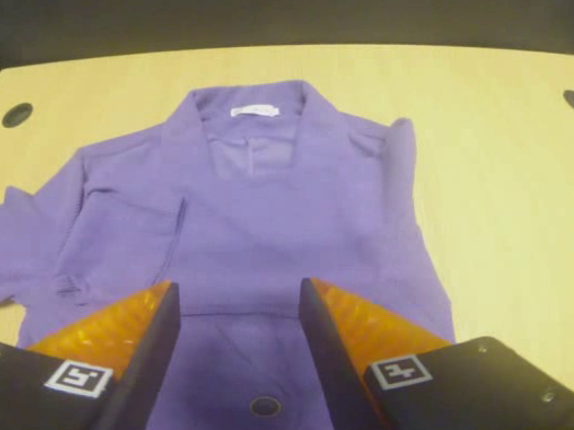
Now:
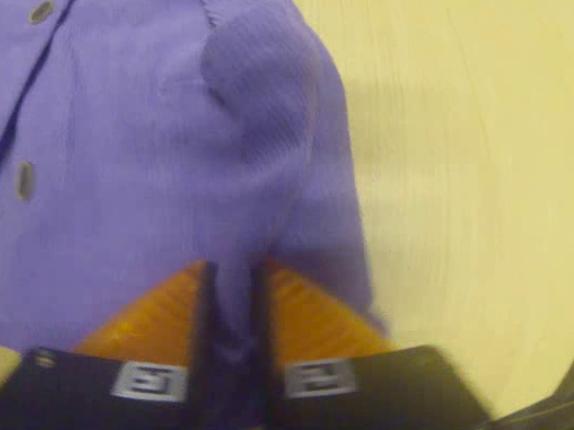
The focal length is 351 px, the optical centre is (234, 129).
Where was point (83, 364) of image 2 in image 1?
on the gripper
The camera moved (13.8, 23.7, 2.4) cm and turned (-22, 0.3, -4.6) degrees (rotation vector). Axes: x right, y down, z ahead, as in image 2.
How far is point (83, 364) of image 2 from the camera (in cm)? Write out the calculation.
Match in image 1: it moves with the camera, so can't triangulate
Depth ≈ 6.2 cm
